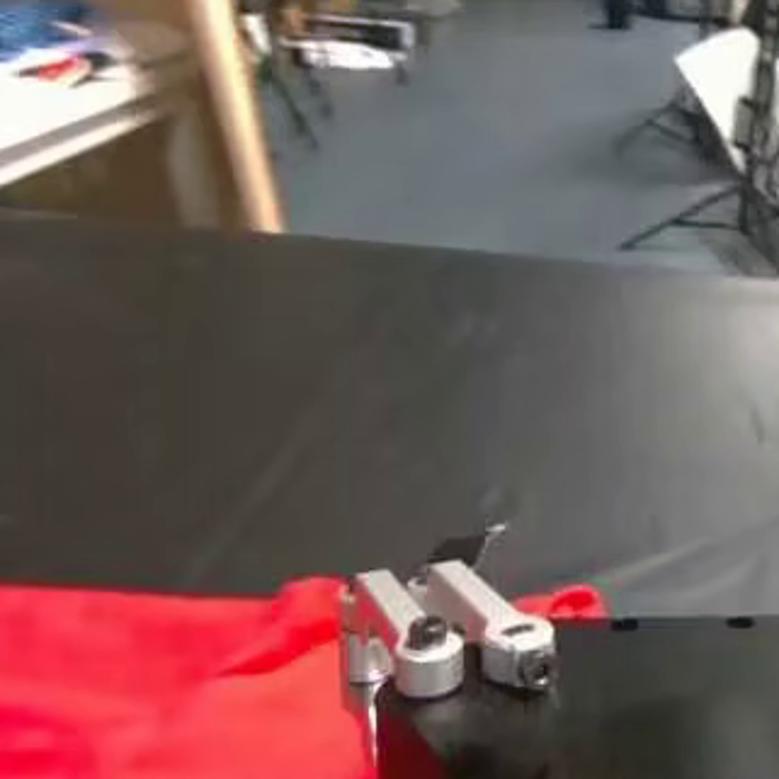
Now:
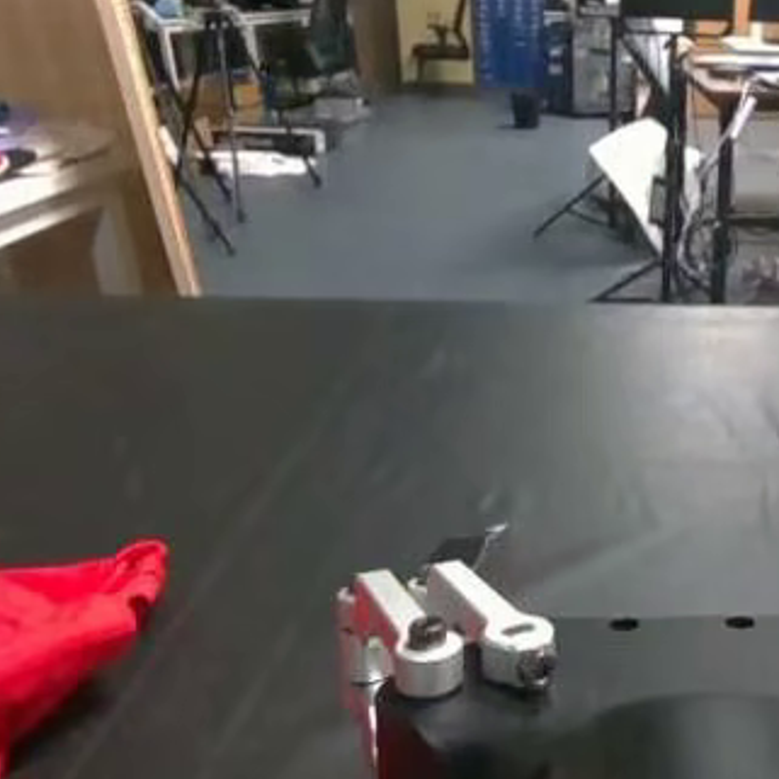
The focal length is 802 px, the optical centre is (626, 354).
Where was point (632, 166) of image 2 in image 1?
[718, 82]
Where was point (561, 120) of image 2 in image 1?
[654, 22]
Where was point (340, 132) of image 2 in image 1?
[430, 26]
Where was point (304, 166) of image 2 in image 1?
[391, 60]
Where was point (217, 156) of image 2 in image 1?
[306, 46]
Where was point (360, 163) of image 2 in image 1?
[447, 61]
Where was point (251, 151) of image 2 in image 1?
[340, 42]
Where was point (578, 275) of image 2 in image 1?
[655, 194]
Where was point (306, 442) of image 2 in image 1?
[326, 409]
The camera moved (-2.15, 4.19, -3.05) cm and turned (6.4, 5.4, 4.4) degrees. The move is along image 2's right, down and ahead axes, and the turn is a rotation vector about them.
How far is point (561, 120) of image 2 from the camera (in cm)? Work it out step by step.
Match in image 1: (654, 22)
Lens distortion: small
Without the rotation = (654, 22) rotated by (-6.4, -5.4, -4.4) degrees = (557, 124)
Disparity in x = 557 − 561 = -4 px, too small to triangulate
Depth ≈ 607.8 cm
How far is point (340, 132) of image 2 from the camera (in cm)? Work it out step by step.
Match in image 1: (430, 26)
Lens distortion: small
Without the rotation = (430, 26) rotated by (-6.4, -5.4, -4.4) degrees = (336, 137)
Disparity in y = 137 − 132 = 5 px, too small to triangulate
Depth ≈ 521.9 cm
